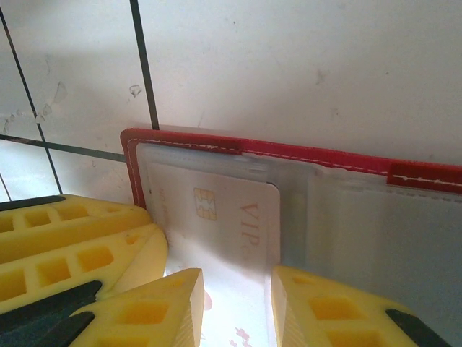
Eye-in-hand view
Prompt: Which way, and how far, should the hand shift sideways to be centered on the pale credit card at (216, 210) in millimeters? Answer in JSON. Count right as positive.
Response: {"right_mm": -7}

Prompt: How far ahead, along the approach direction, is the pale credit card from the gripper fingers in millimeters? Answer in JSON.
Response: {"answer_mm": 14}

